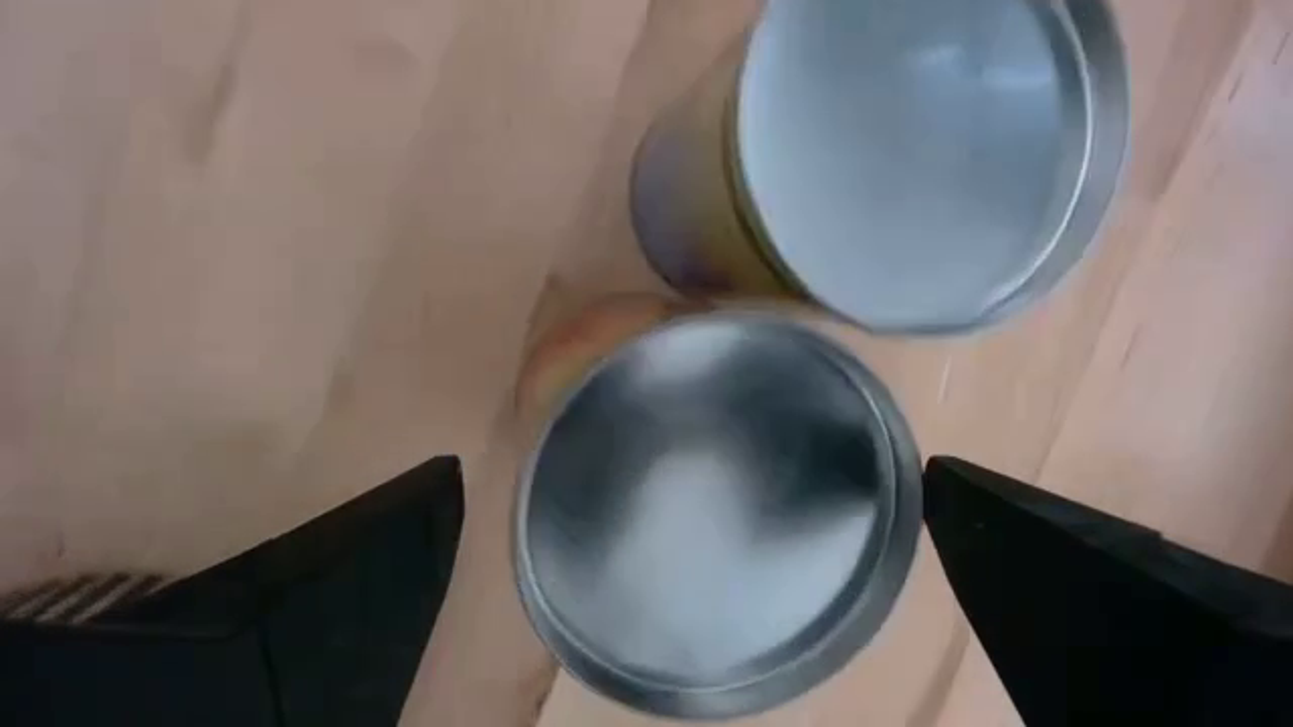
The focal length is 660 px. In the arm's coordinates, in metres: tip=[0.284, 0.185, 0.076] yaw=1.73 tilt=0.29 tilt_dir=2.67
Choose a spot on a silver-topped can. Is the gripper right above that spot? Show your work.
Silver-topped can: at (706, 513)
Where the gripper would land: (705, 479)
Error right in the image ≈ -0.001 m
Error up in the image ≈ -0.005 m
Image right, in the arm's axes = (cos(yaw), sin(yaw)) = (cos(1.73), sin(1.73)) = (-0.159, 0.987)
Image up, in the arm's axes = (-sin(yaw), cos(yaw)) = (-0.987, -0.159)
Move = error right × image right + error up × image up = -0.001 × (-0.159, 0.987) + (-0.005) × (-0.987, -0.159) = (0.005, 0.000) m
New position = tip + move = (0.284, 0.185) + (0.005, 0.000) = (0.289, 0.185) m
Distance to move = √(0.005² + 0.000²) = 0.005 m
Lined up (within 0.02 m)? 0.005 < 0.02, so yes
